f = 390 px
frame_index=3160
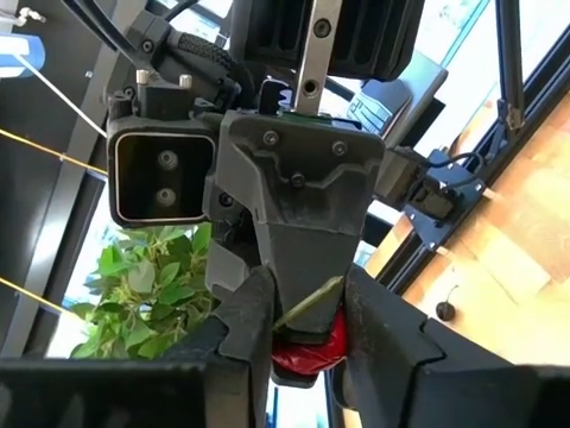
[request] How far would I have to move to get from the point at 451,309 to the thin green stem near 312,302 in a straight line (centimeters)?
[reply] A string stretched from the point at 451,309 to the thin green stem near 312,302 would measure 48.3 centimetres.
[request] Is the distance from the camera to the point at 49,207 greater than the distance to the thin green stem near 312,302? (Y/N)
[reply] Y
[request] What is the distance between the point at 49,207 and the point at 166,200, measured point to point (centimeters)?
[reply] The point at 166,200 lies at a distance from the point at 49,207 of about 307.8 centimetres.
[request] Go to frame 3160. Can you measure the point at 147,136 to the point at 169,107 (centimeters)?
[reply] The straight-line distance between the point at 147,136 and the point at 169,107 is 2.2 centimetres.
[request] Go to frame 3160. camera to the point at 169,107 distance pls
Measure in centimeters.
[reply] From where the picture was taken, the point at 169,107 is about 18.0 centimetres away.
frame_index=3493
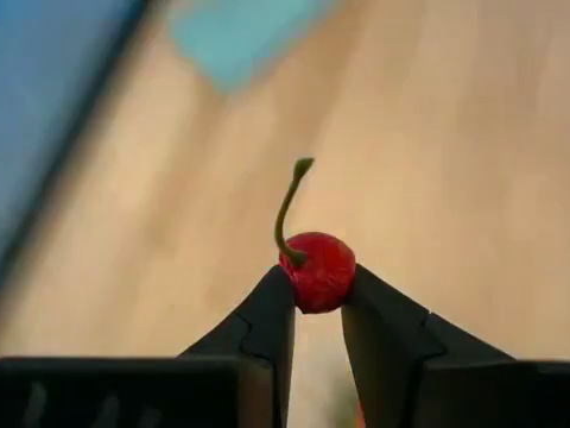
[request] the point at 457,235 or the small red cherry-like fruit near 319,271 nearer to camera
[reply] Of the point at 457,235 and the small red cherry-like fruit near 319,271, the shallower in depth is the small red cherry-like fruit near 319,271.
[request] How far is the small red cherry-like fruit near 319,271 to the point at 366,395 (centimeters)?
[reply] distance from the small red cherry-like fruit near 319,271 to the point at 366,395 is roughly 3.0 centimetres
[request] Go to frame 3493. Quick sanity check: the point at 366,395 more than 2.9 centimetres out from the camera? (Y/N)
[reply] Y
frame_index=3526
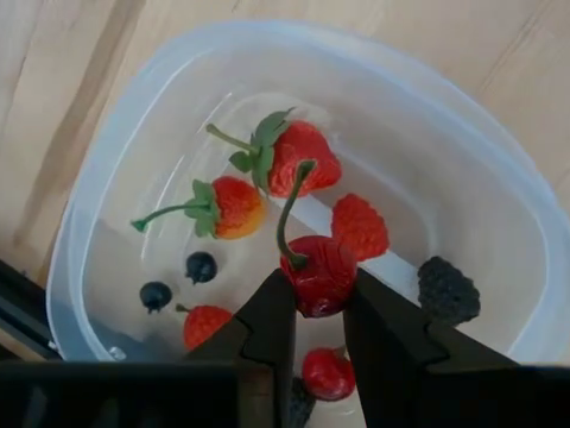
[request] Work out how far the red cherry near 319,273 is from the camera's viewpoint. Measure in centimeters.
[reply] Along the camera's viewing axis, the red cherry near 319,273 is 9.2 centimetres out.
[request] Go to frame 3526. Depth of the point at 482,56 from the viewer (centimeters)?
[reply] The camera is separated from the point at 482,56 by 15.7 centimetres.
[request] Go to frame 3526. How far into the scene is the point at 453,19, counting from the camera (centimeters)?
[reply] The point at 453,19 is at a depth of 15.6 centimetres.
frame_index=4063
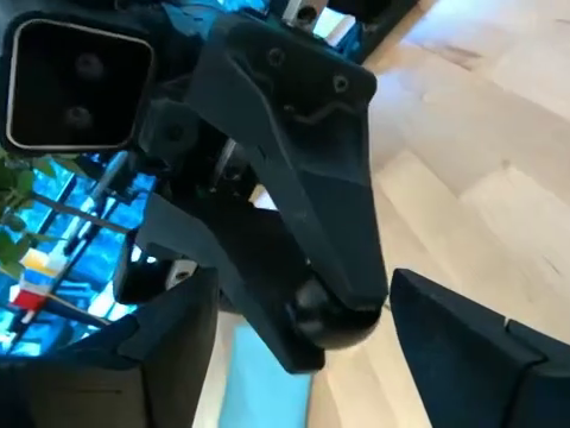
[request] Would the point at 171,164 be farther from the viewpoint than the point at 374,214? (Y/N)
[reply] Y
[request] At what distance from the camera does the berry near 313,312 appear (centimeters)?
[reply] Relative to the camera, the berry near 313,312 sits at a depth of 9.8 centimetres.
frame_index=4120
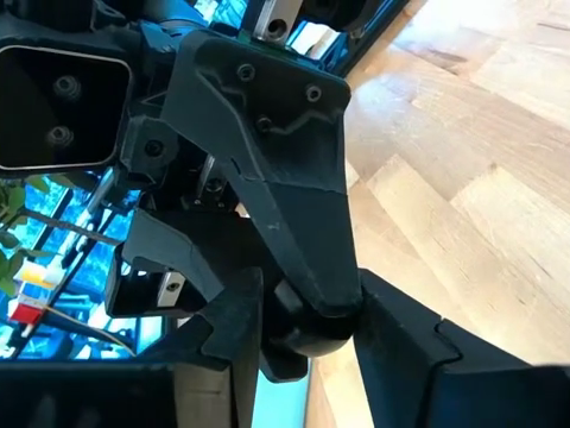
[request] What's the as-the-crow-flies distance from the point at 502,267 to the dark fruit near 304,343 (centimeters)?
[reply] The point at 502,267 and the dark fruit near 304,343 are 24.0 centimetres apart.
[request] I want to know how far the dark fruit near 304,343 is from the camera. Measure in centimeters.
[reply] The distance between the camera and the dark fruit near 304,343 comes out to 9.8 centimetres.
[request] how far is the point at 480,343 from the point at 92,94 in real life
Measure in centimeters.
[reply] The Euclidean distance from the point at 92,94 to the point at 480,343 measures 13.5 centimetres.
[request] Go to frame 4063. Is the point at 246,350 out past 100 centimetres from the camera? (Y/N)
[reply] N
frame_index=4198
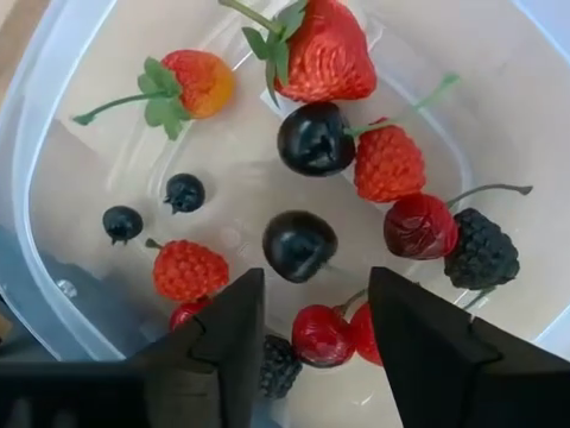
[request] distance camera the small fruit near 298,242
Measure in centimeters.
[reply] Relative to the camera, the small fruit near 298,242 sits at a depth of 13.6 centimetres.
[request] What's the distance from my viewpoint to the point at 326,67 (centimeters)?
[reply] The camera is separated from the point at 326,67 by 11.5 centimetres.
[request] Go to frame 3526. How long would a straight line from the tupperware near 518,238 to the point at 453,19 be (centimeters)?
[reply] From the tupperware near 518,238 to the point at 453,19 it is 9.6 centimetres.
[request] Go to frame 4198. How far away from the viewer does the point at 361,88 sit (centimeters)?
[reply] The distance between the lens and the point at 361,88 is 12.3 centimetres.
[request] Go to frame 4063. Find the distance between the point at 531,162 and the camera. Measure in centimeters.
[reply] The camera is separated from the point at 531,162 by 30.5 centimetres.
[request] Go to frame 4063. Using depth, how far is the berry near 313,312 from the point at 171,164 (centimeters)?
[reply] The estimated distance from the point at 171,164 to the berry near 313,312 is 9.0 centimetres.
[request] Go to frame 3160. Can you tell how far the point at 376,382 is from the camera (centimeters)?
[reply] Measured from the camera, the point at 376,382 is 7.6 centimetres away.
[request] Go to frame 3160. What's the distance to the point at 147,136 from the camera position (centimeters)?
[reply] The distance between the camera and the point at 147,136 comes out to 16.6 centimetres.
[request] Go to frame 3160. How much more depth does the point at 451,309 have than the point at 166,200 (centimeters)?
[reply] The point at 451,309 sits deeper in the scene than the point at 166,200, by 33.6 centimetres.
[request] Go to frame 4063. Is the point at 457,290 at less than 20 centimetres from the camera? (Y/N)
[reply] N
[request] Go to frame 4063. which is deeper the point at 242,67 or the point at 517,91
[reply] Ranking the point at 242,67 and the point at 517,91 by depth, the farther comes out as the point at 517,91.
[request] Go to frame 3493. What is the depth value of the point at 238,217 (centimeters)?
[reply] The estimated depth of the point at 238,217 from the camera is 32.6 centimetres.
